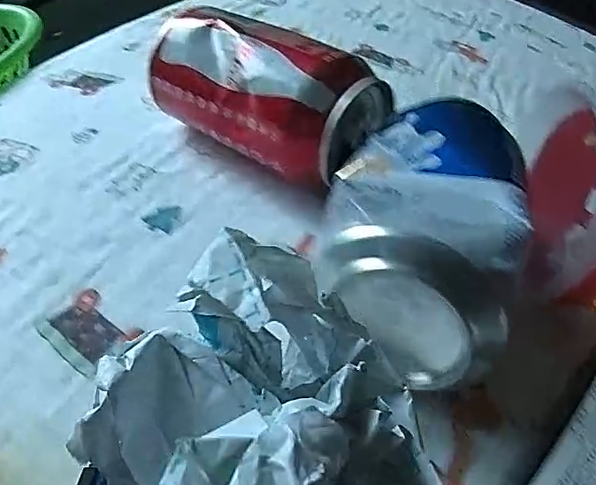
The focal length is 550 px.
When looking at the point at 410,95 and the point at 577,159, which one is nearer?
the point at 577,159

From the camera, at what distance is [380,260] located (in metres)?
0.148

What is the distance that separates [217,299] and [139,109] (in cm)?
22.8

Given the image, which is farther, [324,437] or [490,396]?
[490,396]

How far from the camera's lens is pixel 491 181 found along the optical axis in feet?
0.594

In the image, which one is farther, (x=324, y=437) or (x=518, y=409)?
(x=518, y=409)

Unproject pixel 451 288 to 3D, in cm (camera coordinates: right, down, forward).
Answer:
(4.1, 1.1, 14.2)

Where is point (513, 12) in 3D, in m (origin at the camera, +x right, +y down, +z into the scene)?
(0.241, -0.254, 0.524)

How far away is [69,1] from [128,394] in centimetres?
75.6

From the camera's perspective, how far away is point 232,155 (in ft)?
0.899

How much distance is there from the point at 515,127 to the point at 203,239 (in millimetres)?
217

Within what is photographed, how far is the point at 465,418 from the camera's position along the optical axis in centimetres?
17.5

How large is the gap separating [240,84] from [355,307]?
0.394 feet

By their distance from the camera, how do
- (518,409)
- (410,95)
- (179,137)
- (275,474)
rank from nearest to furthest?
(275,474) < (518,409) < (179,137) < (410,95)

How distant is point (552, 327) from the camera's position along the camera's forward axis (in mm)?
208

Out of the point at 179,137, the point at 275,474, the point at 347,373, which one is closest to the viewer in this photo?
the point at 275,474

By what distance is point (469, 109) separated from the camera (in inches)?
8.22

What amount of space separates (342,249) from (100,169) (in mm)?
159

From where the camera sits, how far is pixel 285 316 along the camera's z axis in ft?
0.343

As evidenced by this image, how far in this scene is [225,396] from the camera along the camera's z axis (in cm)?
10.0

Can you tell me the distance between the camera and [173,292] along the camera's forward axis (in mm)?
205

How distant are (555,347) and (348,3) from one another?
37.4 centimetres

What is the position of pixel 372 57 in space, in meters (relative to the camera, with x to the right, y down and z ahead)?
(0.057, -0.133, 0.376)
